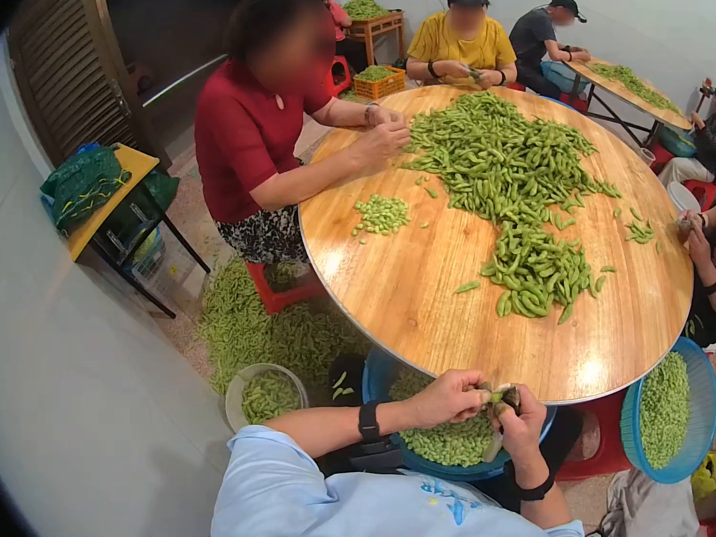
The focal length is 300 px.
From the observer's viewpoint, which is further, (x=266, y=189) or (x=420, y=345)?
(x=266, y=189)

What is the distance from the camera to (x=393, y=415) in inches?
13.60

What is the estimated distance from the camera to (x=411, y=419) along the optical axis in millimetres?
333

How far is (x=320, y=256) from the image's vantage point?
0.583m

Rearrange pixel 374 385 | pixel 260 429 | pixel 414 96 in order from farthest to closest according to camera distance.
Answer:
pixel 414 96, pixel 374 385, pixel 260 429

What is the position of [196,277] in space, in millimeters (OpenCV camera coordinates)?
(-979, 62, 1589)

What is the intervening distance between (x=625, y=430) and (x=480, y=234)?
24.39 inches

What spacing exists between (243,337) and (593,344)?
1.333 meters

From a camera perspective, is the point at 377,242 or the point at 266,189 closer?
the point at 377,242

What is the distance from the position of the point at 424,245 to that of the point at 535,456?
16.60 inches

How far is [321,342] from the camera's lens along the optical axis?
1.149 m

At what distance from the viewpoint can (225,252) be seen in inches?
66.25

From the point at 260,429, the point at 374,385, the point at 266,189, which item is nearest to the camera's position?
the point at 260,429

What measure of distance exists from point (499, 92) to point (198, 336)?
1.848m

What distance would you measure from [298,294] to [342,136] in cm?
77.1

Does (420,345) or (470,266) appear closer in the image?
(420,345)

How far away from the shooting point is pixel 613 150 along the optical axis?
65.7 centimetres

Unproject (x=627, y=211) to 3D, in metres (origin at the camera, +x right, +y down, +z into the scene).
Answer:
(0.699, -0.144, 0.521)

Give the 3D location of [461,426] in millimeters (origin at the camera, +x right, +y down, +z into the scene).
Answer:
(202, 330, 520)

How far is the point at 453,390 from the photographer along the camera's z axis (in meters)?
0.333

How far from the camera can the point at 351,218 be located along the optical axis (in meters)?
0.625

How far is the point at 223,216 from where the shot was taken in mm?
859

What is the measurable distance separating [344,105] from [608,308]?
0.891m
